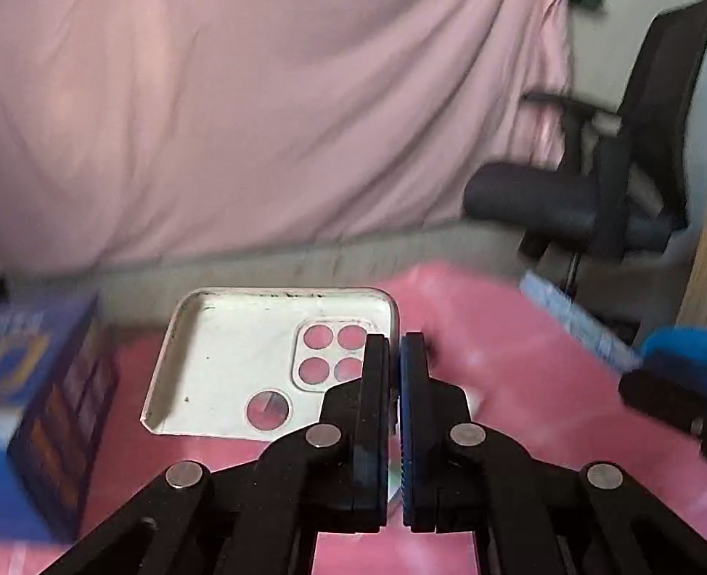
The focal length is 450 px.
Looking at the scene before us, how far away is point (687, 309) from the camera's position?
2.519ft

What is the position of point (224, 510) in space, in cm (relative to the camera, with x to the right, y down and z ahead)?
(-2.2, 3.9, 6.8)

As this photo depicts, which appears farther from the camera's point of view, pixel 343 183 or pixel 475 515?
pixel 343 183

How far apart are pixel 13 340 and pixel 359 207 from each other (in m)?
1.067

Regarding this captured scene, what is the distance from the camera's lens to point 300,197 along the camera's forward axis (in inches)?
46.02

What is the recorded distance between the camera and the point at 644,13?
3.725 ft

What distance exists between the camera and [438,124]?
1154 millimetres

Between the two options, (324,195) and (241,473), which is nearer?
(241,473)

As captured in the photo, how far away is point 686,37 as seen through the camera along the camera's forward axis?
564mm

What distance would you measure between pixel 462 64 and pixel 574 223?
0.644 m

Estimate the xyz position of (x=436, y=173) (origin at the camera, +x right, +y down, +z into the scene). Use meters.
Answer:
(0.233, -0.320, 1.209)

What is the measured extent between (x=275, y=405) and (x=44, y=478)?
155 mm

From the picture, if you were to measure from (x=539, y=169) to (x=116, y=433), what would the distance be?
1.041 m

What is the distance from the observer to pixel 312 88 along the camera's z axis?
41.72 inches

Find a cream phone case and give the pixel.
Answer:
(240, 360)

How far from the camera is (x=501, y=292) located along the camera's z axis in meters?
0.415

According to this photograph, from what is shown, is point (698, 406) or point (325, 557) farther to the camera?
point (325, 557)

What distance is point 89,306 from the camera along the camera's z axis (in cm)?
28.5
